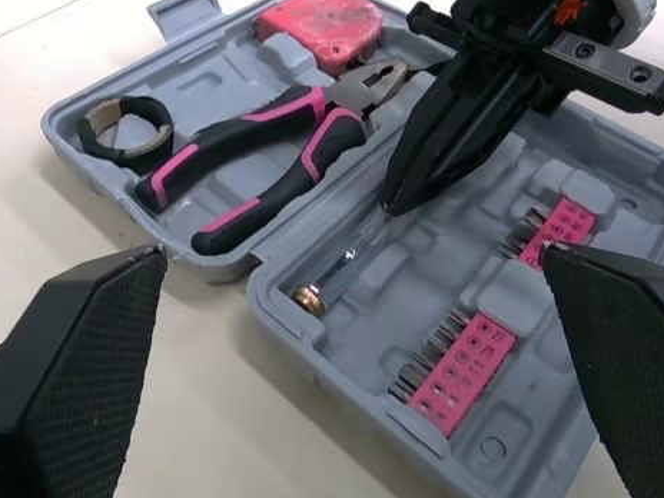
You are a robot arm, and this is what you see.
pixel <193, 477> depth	178 millimeters
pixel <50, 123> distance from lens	236 millimeters
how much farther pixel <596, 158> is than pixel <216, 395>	78 millimeters
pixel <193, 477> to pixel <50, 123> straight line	158 millimeters
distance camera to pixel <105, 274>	78 millimeters
